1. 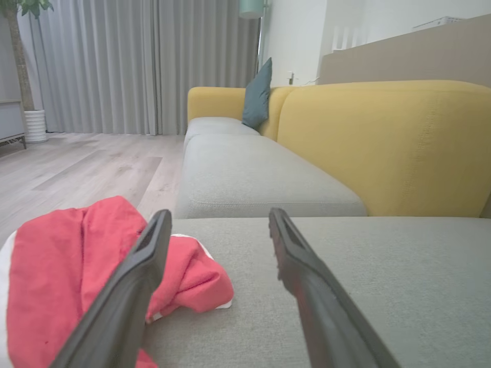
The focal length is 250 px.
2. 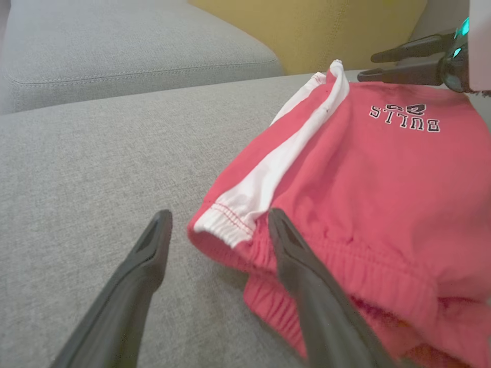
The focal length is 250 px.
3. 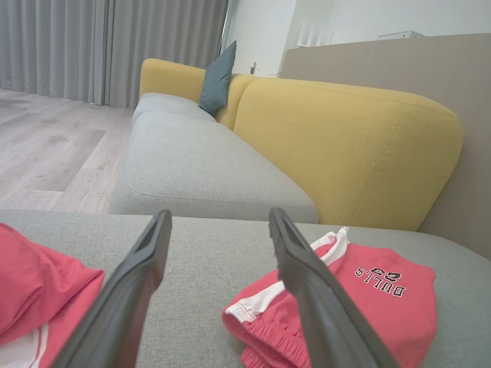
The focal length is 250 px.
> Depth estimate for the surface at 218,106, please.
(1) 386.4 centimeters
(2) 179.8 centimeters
(2) 179.8 centimeters
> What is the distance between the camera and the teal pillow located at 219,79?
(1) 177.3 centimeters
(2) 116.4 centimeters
(1) 177.3 centimeters
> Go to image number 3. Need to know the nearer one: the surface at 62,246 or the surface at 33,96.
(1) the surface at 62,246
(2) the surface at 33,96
(1) the surface at 62,246
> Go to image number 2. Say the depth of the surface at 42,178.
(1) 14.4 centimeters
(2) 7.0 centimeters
(1) 14.4 centimeters
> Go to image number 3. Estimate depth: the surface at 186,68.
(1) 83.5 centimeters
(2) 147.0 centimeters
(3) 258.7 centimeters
(3) 258.7 centimeters
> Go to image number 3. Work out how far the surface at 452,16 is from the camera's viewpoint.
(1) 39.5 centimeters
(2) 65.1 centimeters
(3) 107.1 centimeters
(3) 107.1 centimeters
